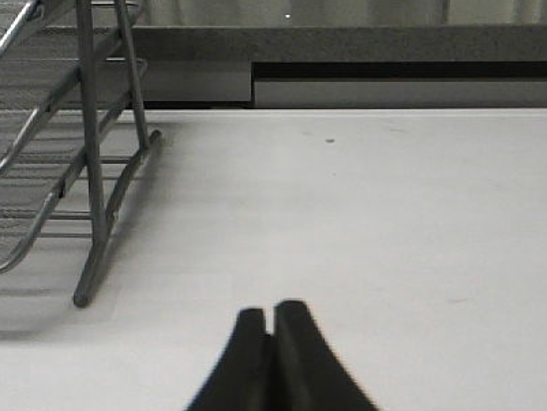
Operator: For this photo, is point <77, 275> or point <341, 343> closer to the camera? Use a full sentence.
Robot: Of point <77, 275> and point <341, 343>, the camera is closer to point <341, 343>.
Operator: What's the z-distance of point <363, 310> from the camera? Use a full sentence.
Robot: In camera coordinates, point <363, 310> has a depth of 43.4 centimeters.
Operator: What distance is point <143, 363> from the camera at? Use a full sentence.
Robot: Point <143, 363> sits 39.2 centimeters from the camera.
